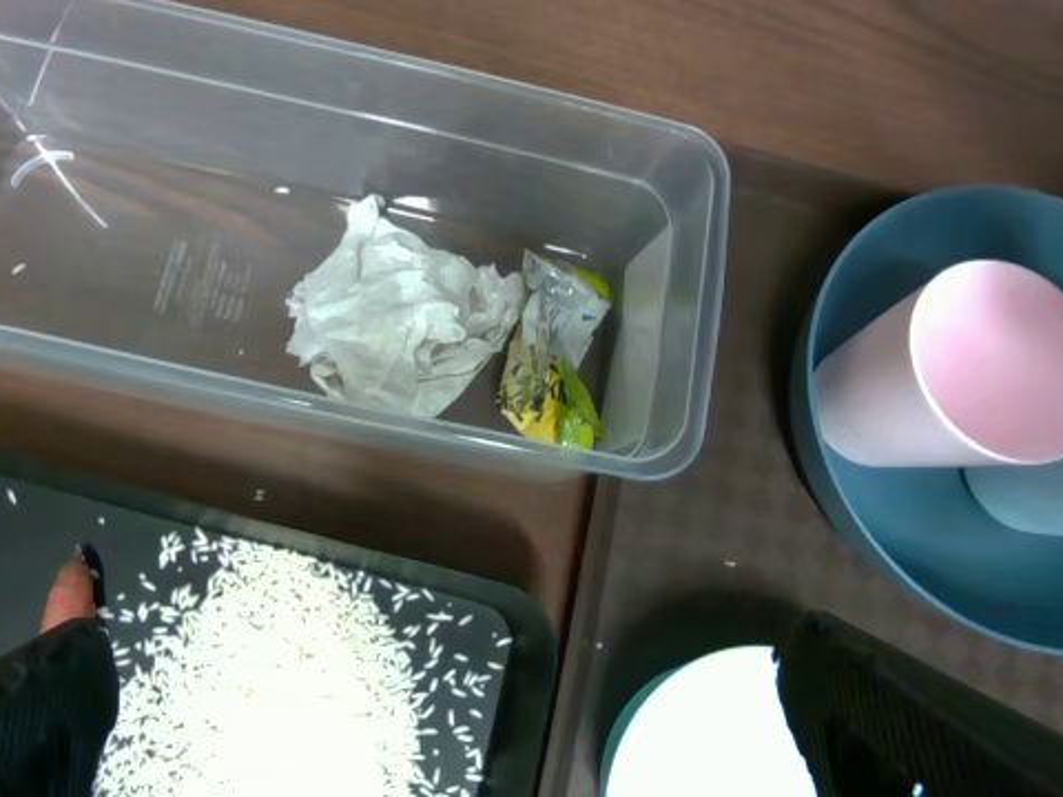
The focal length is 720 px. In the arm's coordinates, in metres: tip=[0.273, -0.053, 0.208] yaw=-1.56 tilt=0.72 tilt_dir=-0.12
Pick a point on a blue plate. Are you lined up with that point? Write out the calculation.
Blue plate: pixel (1044, 590)
Going straight down, the gripper lands at: (379, 609)
Offset right in the image ≈ 0.290 m
Offset up in the image ≈ 0.010 m
Image right, in the arm's axes = (cos(yaw), sin(yaw)) = (cos(-1.56), sin(-1.56)) = (0.011, -1.000)
Image up, in the arm's axes = (-sin(yaw), cos(yaw)) = (1.000, 0.011)
Move = offset right · image right + offset up · image up = 0.290 · (0.011, -1.000) + 0.010 · (1.000, 0.011) = (0.013, -0.290) m
Goal = tip + move = (0.273, -0.053) + (0.013, -0.290) = (0.286, -0.343) m
Length of the move = √(0.013² + (-0.290)²) = 0.290 m
Lined up (within 0.02 m)? 0.290 ≥ 0.02, so no
